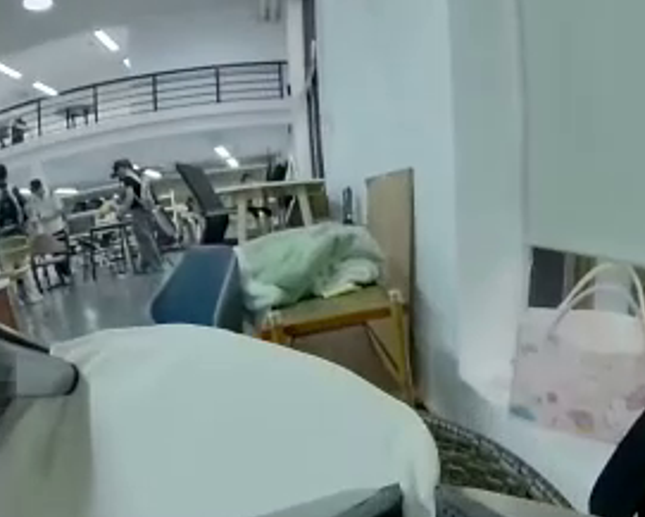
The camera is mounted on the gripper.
[request] How far does the camera sit from point column 539, row 468?
[reply] Point column 539, row 468 sits 22.4 in from the camera.
[request] How far does the camera sit from point column 467, row 294?
[reply] Point column 467, row 294 sits 35.4 in from the camera.
[request] How far does the camera sit from point column 562, row 406?
[reply] Point column 562, row 406 sits 21.6 in from the camera.
[request] How far does the camera sit from point column 636, row 103?
[reply] Point column 636, row 103 sits 19.5 in from the camera.
[request] How far does the camera sit from point column 462, row 363?
[reply] Point column 462, row 363 sits 36.2 in from the camera.
[request] How far does the camera sit from point column 560, row 5?
[reply] Point column 560, row 5 sits 25.5 in from the camera.
[request] What's the camera depth reading for point column 598, row 389?
[reply] The camera sees point column 598, row 389 at a depth of 19.0 in.
